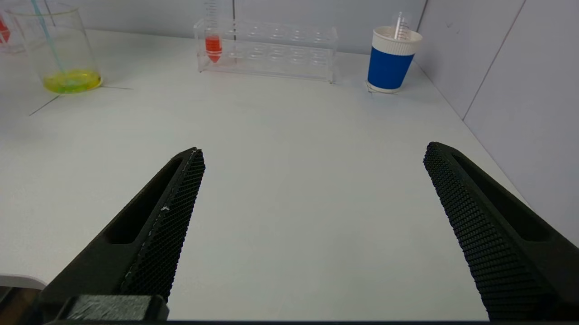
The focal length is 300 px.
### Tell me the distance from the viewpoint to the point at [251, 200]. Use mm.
~289 mm

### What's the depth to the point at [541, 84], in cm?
~31.5 cm

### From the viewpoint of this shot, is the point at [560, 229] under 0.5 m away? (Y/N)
Y

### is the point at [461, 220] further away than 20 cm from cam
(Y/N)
N

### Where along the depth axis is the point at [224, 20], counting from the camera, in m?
~0.637 m

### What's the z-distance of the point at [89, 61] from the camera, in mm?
~425 mm

